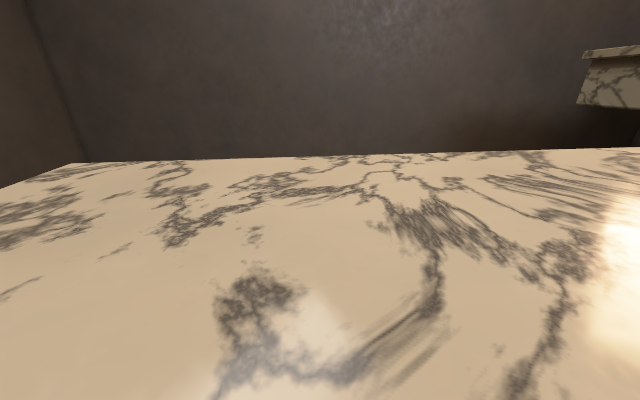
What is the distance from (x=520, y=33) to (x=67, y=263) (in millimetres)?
2945

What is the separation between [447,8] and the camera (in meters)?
1.942

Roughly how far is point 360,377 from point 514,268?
140mm

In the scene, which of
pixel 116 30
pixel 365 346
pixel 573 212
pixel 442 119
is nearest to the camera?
pixel 365 346

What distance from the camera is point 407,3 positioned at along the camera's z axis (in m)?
1.904

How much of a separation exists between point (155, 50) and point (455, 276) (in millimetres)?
2419

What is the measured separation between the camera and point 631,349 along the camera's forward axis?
4.95 inches

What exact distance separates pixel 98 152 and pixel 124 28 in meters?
0.985

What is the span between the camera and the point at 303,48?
195.7cm

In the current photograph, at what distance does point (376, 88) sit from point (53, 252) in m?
2.259

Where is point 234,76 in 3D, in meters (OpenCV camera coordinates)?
(-0.663, -0.958, 1.989)

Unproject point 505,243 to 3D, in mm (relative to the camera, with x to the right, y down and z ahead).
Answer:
(151, 35, 209)

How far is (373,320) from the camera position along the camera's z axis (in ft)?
0.464

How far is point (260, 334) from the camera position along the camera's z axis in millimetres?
134

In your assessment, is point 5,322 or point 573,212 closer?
point 5,322

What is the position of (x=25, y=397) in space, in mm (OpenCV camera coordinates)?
(-123, 83, 107)

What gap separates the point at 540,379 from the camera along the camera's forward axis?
0.371ft

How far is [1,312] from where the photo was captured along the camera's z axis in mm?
147

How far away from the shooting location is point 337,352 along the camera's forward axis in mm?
125

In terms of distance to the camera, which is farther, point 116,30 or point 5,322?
point 116,30

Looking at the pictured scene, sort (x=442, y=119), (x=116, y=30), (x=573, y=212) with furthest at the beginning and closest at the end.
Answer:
1. (x=442, y=119)
2. (x=116, y=30)
3. (x=573, y=212)

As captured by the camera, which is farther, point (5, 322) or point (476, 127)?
point (476, 127)

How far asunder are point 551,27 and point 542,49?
0.155m
